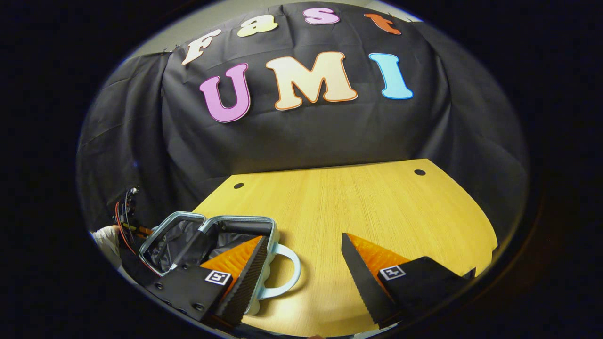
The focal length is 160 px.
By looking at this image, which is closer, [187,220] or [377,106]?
[187,220]

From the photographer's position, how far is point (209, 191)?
837 mm

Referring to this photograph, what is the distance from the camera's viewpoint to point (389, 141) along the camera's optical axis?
63.8 centimetres

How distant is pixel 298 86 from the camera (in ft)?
1.776

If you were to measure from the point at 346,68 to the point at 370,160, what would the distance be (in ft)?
1.712

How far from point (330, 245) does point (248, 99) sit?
0.704 meters

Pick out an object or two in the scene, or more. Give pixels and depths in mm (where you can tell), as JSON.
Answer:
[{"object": "bare tabletop", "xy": [357, 207], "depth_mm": 456}, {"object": "suitcase", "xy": [207, 240], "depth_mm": 352}, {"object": "pale sleeve", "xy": [105, 236]}]

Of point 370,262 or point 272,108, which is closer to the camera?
point 370,262

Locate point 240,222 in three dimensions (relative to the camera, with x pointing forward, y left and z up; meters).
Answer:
(0.390, 0.175, -0.163)

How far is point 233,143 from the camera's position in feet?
2.238

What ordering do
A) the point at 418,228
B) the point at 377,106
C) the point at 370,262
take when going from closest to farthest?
the point at 370,262 < the point at 418,228 < the point at 377,106

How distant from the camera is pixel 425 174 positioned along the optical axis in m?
0.536

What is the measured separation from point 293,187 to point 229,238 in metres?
0.351

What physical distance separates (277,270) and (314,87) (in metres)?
0.729

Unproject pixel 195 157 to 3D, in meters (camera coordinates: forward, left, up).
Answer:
(0.720, 0.622, 0.109)

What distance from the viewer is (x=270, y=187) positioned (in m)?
0.656

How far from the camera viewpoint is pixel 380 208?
0.431 m

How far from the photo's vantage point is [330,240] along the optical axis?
35.7cm
